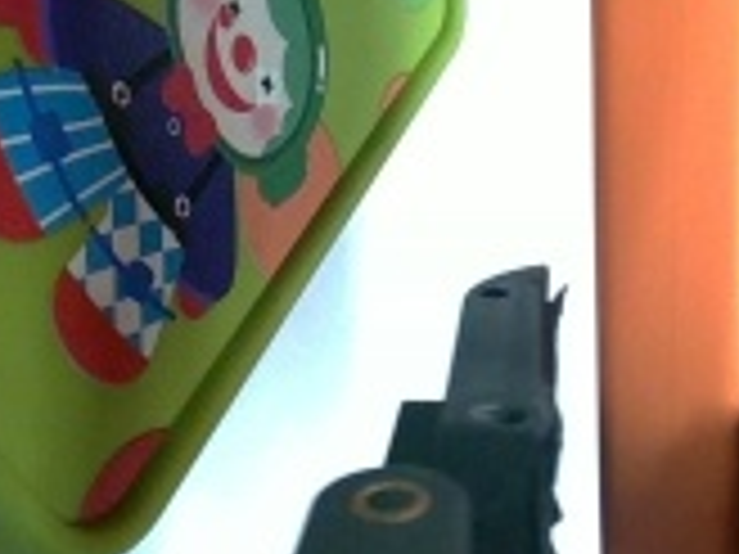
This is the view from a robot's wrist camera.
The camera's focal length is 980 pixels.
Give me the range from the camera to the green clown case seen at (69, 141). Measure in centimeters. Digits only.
12.2
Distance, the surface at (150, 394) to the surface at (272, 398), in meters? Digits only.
0.047
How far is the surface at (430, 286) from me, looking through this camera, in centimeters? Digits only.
23.8
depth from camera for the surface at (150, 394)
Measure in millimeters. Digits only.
136
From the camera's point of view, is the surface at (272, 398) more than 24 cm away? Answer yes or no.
no
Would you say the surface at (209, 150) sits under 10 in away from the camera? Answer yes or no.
yes
